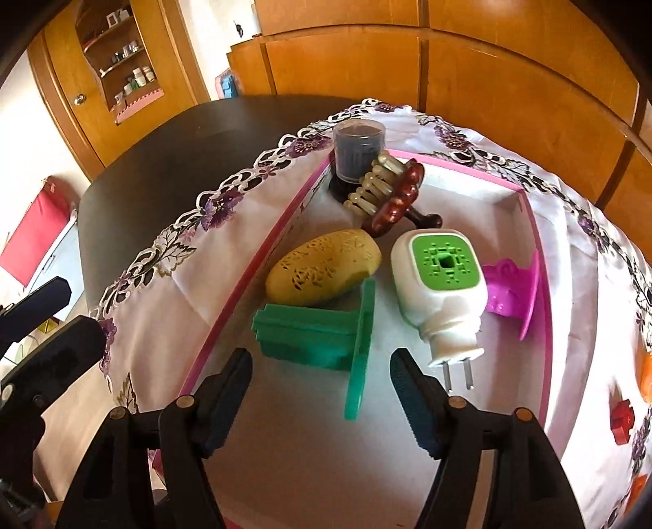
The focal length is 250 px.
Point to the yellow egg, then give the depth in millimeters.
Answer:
(324, 271), 143 millimeters

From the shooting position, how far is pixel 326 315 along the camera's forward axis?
120 millimetres

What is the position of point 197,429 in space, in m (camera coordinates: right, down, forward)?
(-0.038, 0.045, 0.062)

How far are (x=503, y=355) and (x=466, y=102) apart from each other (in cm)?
40.4

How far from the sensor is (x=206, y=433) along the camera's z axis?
0.061 meters

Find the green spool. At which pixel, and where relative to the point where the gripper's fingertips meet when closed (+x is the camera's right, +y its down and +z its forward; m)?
[314,332], offset (-0.004, -0.014, -0.013)

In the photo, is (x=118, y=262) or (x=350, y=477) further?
(x=118, y=262)

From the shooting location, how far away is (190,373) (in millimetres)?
119

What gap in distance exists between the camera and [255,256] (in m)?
0.156

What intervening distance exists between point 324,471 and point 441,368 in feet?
0.292

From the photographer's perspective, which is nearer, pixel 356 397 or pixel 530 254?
pixel 356 397

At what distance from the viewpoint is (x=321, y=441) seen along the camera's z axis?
0.118 meters

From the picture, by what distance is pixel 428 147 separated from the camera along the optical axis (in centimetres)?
25.2

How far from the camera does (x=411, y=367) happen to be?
9.4 cm

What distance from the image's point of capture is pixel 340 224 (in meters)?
0.197

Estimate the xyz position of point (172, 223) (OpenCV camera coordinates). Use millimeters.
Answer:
(-170, -71, 246)

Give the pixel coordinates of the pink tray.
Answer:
(542, 281)

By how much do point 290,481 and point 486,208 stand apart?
262 millimetres

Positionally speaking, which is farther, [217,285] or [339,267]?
[217,285]
